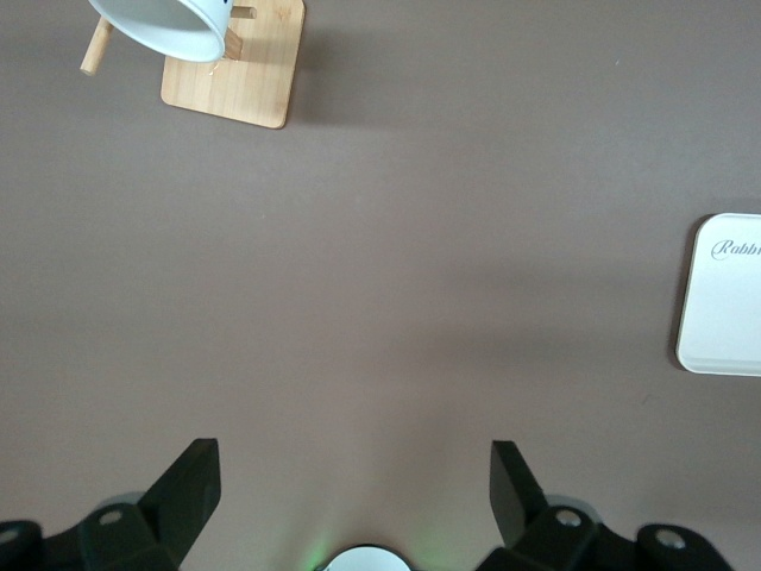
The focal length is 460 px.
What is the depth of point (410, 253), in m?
0.63
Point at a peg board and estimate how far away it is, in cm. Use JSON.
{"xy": [238, 70], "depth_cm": 58.7}
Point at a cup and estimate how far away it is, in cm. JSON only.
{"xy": [161, 25], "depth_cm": 36.0}
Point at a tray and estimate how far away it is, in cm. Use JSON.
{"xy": [723, 299], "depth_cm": 62.7}
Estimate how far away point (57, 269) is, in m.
0.64
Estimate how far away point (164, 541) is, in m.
0.12
